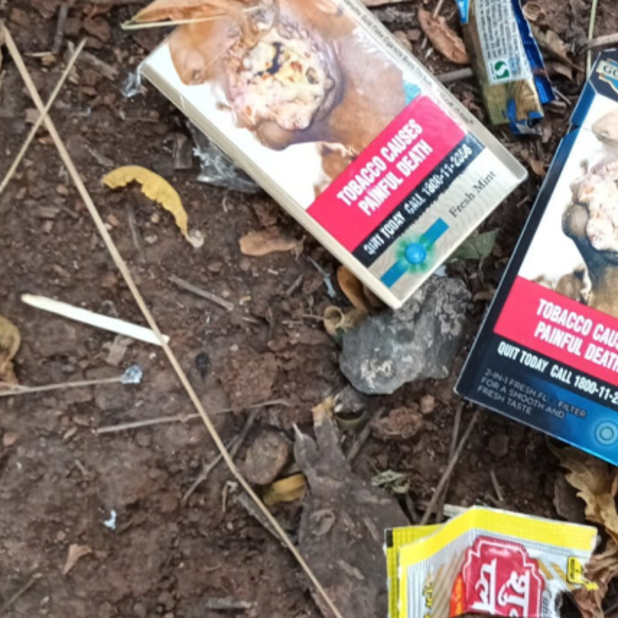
Question: What's your best estimate of how long the dry leaf at (x=152, y=192) is?
Answer: About 2.6 cm.

Question: how far away is the dry leaf at (x=152, y=192) from the camera in this shot
Answer: It's roughly 24.2 cm from the lens.

Question: How far back from the lens is the small stone at (x=407, y=340)?
Answer: About 24.8 cm from the camera.

